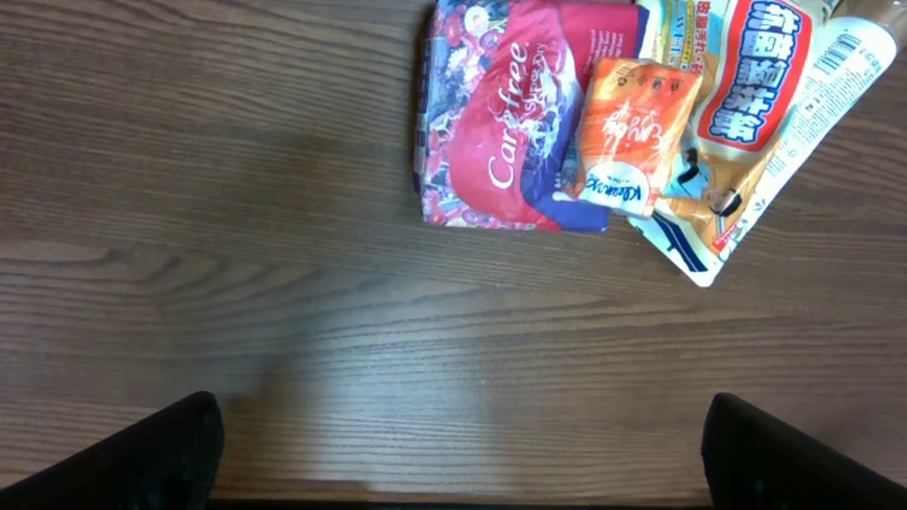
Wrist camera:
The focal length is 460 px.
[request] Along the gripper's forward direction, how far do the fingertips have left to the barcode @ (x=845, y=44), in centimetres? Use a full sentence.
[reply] Moving straight along its axis, the tool tip reaches the level of the barcode @ (x=845, y=44) after 24.1 centimetres.
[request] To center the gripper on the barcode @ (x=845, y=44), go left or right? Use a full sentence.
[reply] Measured against the claw, the barcode @ (x=845, y=44) lies right.
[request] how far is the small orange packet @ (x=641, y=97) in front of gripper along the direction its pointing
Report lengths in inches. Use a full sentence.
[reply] The small orange packet @ (x=641, y=97) lies ahead of the gripper tips, along the gripper axis, by 6.7 inches.
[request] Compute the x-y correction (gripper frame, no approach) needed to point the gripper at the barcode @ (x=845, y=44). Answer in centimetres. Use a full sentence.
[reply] The in-plane displacement from the gripper axis to the barcode @ (x=845, y=44) amounts to 24.1 centimetres right and 6.6 centimetres up.
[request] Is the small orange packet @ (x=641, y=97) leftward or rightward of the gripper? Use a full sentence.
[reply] The small orange packet @ (x=641, y=97) lies to the gripper's right.
